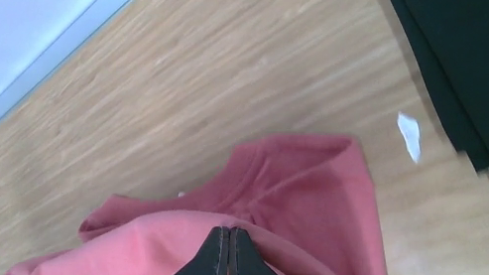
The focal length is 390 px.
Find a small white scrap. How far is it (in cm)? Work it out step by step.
Location: (408, 125)
Endpoints: (404, 114), (420, 156)
Size in pixels = √((420 − 404)² + (156 − 114)²) = 45 px
Actual size ≈ 2.6 cm
Depth = focal length × actual size ÷ size in pixels = 390 × 2.6 ÷ 45 = 22.5 cm
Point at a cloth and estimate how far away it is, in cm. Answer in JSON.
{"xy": [474, 13], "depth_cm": 17.1}
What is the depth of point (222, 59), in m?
0.284
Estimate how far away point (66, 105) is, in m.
0.375
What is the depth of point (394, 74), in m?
0.229
